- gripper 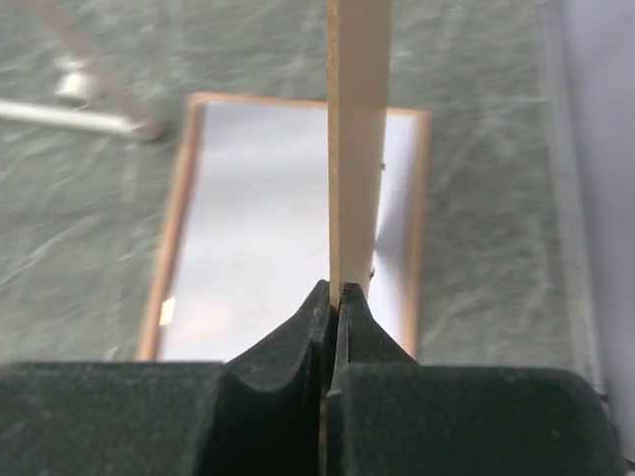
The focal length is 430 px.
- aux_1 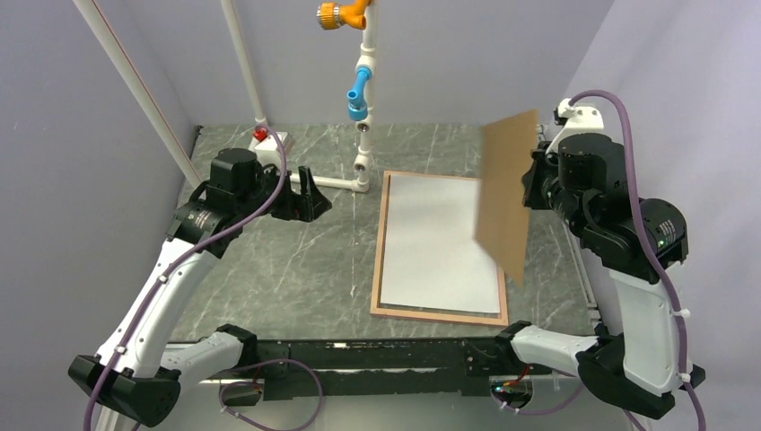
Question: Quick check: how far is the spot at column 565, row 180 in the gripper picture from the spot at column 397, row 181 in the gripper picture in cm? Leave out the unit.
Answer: 23.5

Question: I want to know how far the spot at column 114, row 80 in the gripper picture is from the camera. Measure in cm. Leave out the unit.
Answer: 50.6

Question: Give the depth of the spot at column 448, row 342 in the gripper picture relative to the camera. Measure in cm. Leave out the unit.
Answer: 53.6

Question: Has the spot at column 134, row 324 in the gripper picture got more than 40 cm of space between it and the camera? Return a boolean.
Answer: True

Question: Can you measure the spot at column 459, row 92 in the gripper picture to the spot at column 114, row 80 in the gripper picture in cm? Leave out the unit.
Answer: 45.1

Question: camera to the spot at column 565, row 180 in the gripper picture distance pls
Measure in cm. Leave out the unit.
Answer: 56.7

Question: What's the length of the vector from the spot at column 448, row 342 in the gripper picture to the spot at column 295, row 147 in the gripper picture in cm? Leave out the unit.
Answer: 33.8

